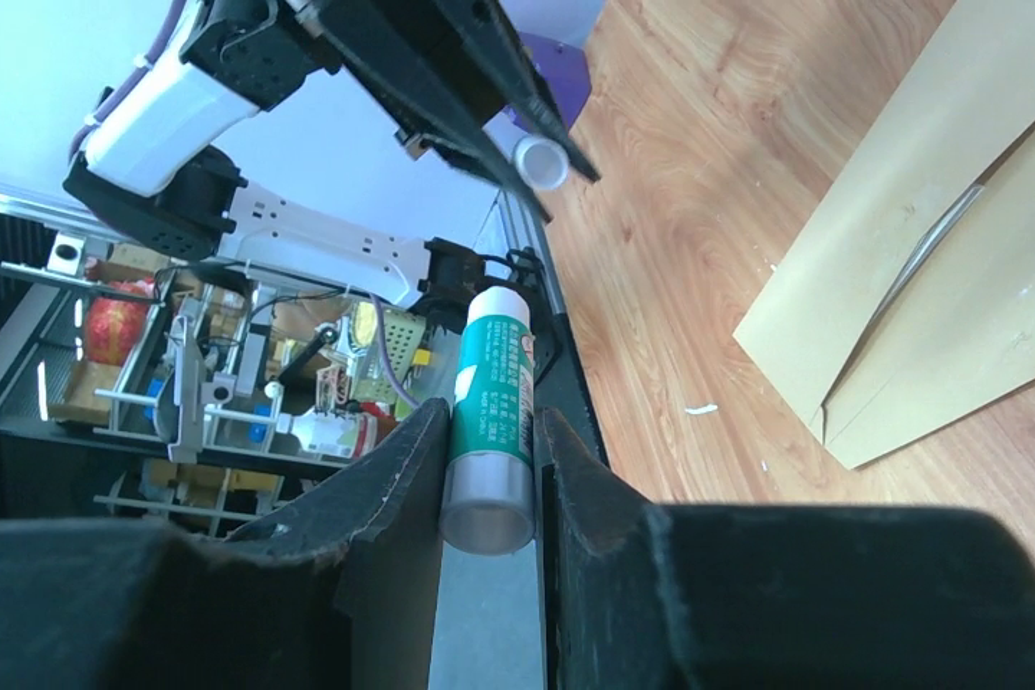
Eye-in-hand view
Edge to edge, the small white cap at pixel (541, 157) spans two centimetres.
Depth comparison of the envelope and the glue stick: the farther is the envelope.
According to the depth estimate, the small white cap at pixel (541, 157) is twenty-five centimetres from the camera.
